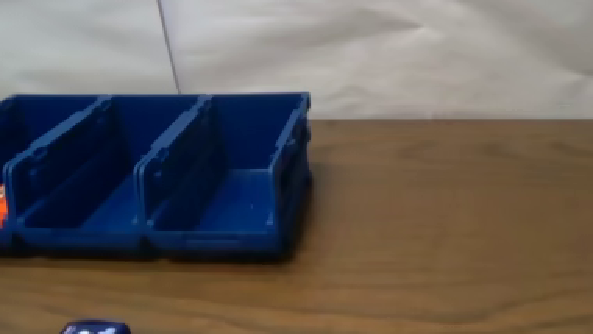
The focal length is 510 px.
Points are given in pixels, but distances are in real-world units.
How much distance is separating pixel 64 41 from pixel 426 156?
0.431m

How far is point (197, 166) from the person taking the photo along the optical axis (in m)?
0.451

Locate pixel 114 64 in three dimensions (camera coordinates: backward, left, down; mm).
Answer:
(-630, 206, -117)

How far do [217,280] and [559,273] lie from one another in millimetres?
248

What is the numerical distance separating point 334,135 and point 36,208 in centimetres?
30.0

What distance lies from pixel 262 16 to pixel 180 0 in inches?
3.54

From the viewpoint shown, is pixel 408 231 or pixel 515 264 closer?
pixel 515 264

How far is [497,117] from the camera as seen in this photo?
1.860 feet

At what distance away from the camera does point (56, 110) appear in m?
0.526

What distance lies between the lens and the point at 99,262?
41.5 centimetres

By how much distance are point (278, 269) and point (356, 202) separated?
108 mm

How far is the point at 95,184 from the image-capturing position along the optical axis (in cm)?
48.1

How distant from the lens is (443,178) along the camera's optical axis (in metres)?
0.475

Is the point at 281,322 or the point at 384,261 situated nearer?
the point at 281,322

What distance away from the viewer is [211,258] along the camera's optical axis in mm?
402

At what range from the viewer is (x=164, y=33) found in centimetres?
59.7

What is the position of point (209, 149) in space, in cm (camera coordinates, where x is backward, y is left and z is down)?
(-47.6, 7.5, -1.6)

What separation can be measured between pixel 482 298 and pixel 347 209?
14.9 centimetres

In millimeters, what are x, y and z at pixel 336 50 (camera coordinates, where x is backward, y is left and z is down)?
(-565, -45, -127)

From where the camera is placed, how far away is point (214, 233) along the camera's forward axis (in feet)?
1.223

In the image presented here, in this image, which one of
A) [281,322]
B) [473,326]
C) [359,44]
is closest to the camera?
[473,326]

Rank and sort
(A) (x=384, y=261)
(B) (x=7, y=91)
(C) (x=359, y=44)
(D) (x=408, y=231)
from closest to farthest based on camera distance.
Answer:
(A) (x=384, y=261)
(D) (x=408, y=231)
(C) (x=359, y=44)
(B) (x=7, y=91)
